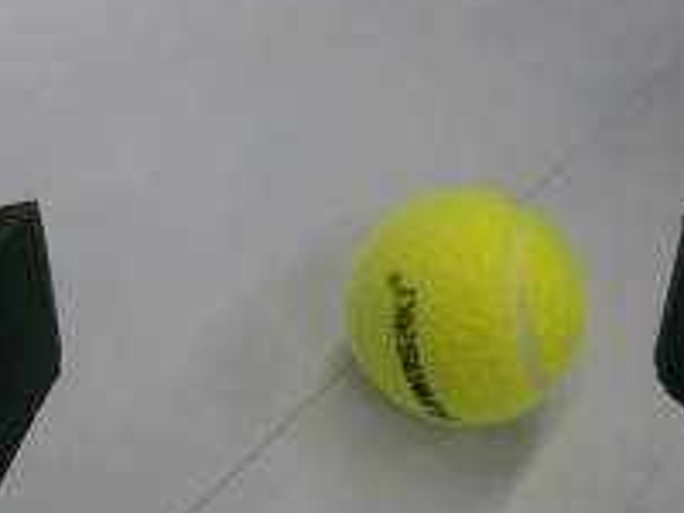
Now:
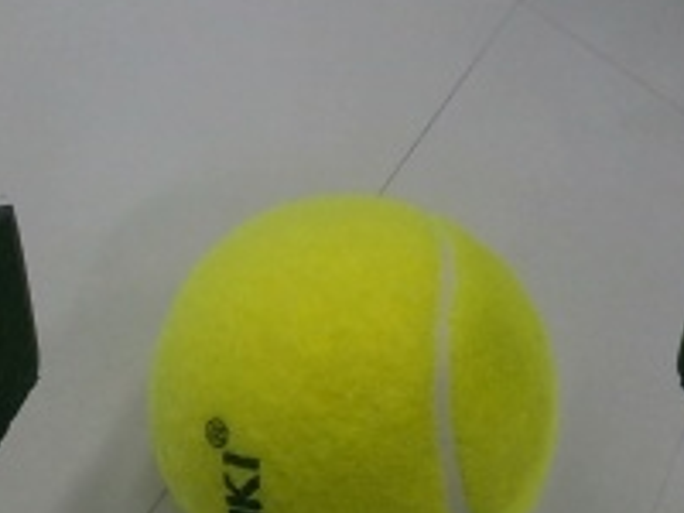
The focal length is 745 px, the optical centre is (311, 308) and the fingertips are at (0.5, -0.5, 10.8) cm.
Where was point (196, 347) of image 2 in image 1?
[384, 242]
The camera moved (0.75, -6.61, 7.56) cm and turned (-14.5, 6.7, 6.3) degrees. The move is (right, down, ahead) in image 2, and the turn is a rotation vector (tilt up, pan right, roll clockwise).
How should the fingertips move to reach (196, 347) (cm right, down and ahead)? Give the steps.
Same point in image 1: (384, 242)
Lens distortion: small
Corrected for the turn = (384, 242) rotated by (14.5, -6.7, -6.3) degrees = (279, 41)
Shift in y = 41 − 347 = -306 px
Pixels from centre = 41 − 308 = -267 px
Depth = (focal length × move down − pixels from centre × move ahead) / shift = (745 × (-6.61) − (-267) × 7.56) / (-306) = (-4924.45 − (-2018.52)) / (-306) = -2905.93 / (-306) = 9.5 cm
Right of the camera = (x − centre x) × depth / focal length = (196 − 311) × 9.5 / 745 = -1.5 cm
Down from the camera = (y − centre y) × depth / focal length = (347 − 308) × 9.5 / 745 = 0.5 cm
Offset = (right, down, depth) − fingertips = (-1.5, 0.5, 9.5) − (0.5, -0.5, 10.8) = (-2.0, 1.0, -1.3) cm
Would the fingertips close on that exact spot? yes
